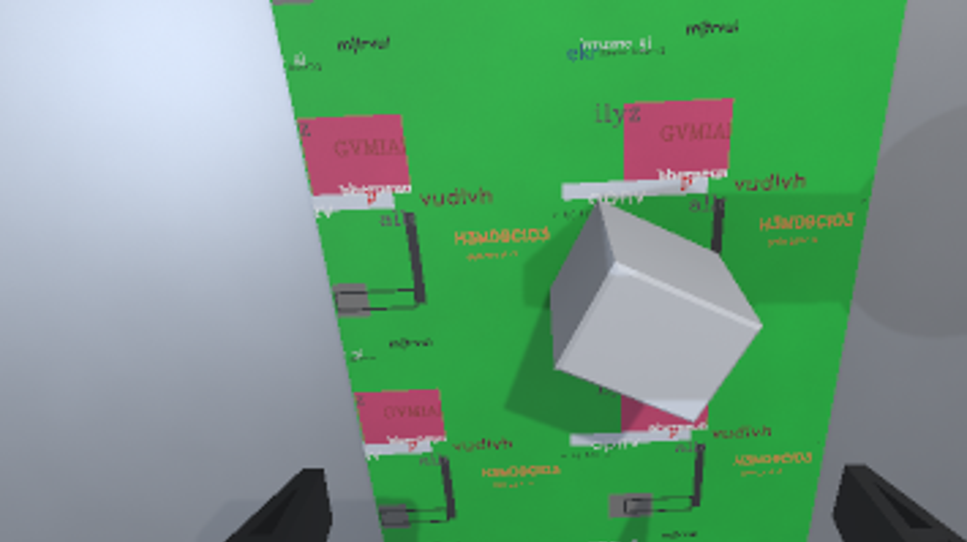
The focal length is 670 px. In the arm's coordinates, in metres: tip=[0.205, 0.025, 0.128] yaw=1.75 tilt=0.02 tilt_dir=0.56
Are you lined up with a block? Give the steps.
Block: pixel (646, 314)
Going straight down, the gripper lands at: (565, 303)
Offset right in the image ≈ 0.017 m
Offset up in the image ≈ 0.021 m
Image right, in the arm's axes = (cos(yaw), sin(yaw)) = (cos(1.75), sin(1.75)) = (-0.178, 0.984)
Image up, in the arm's axes = (-sin(yaw), cos(yaw)) = (-0.984, -0.178)
Move = offset right * image right + offset up * image up = 0.017 * (-0.178, 0.984) + 0.021 * (-0.984, -0.178) = (-0.024, 0.013) m
New position = tip + move = (0.205, 0.025) + (-0.024, 0.013) = (0.181, 0.038) m
Distance to move = sqrt((-0.024)^2 + 0.013^2) = 0.027 m
Lined up (within 0.02 m)? 0.027 >= 0.02, so no
